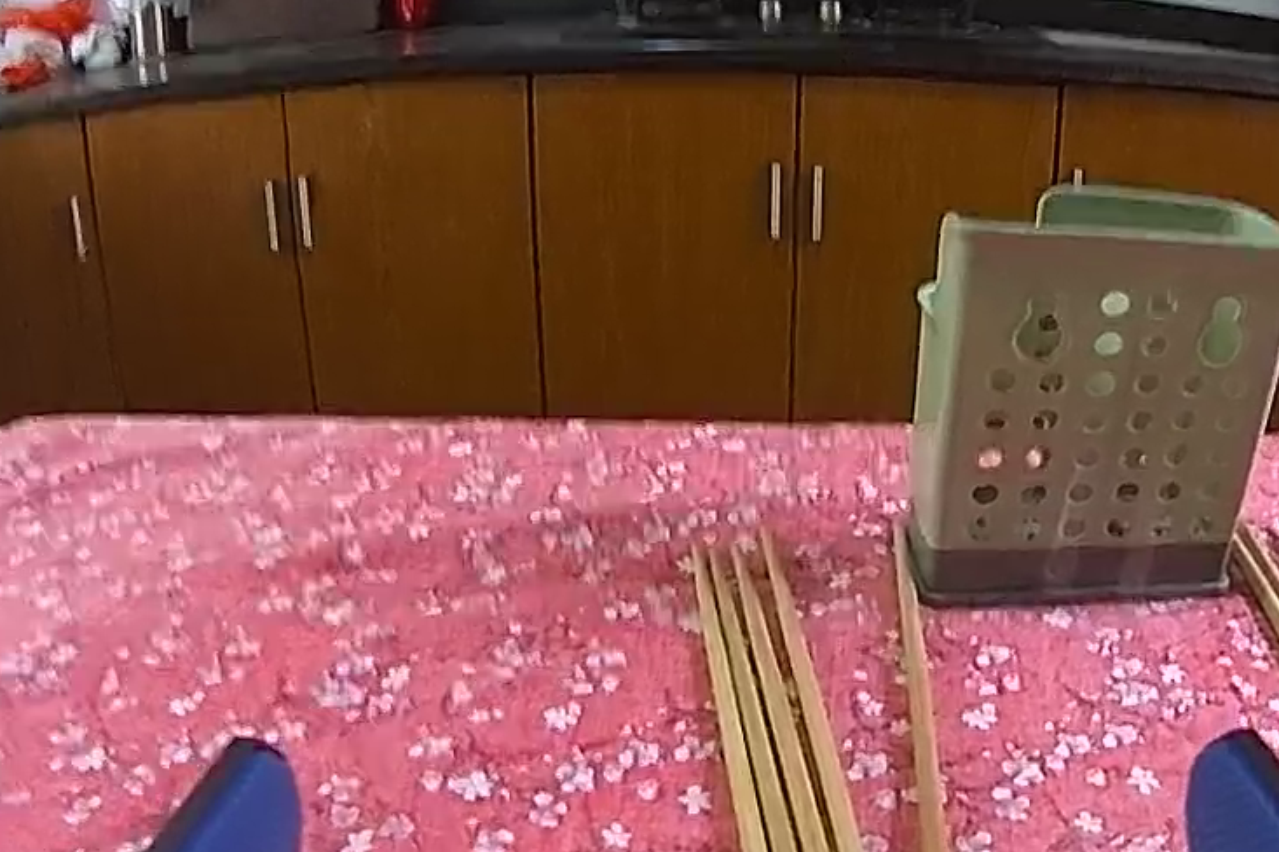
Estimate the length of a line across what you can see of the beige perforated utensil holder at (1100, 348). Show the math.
True size ≈ 15.3 cm
Opposite edges: (1098, 596), (1118, 190)
Size in pixels = sqrt((1118 - 1098)^2 + (596 - 190)^2) = 406 px
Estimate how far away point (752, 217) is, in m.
1.497
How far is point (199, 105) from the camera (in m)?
1.403
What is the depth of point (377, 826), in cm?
26.9
